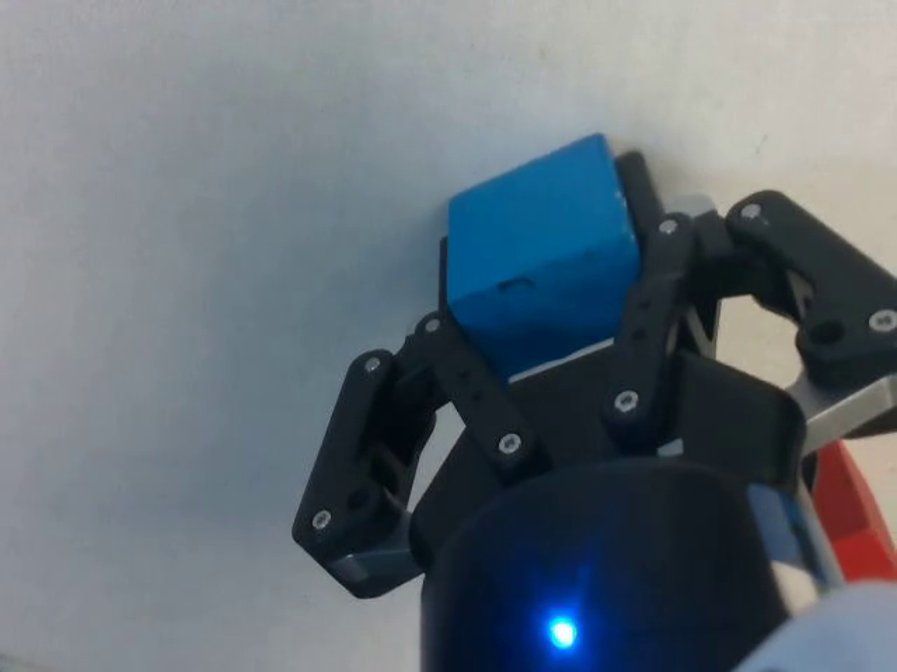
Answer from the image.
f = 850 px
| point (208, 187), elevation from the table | 0.0 cm |
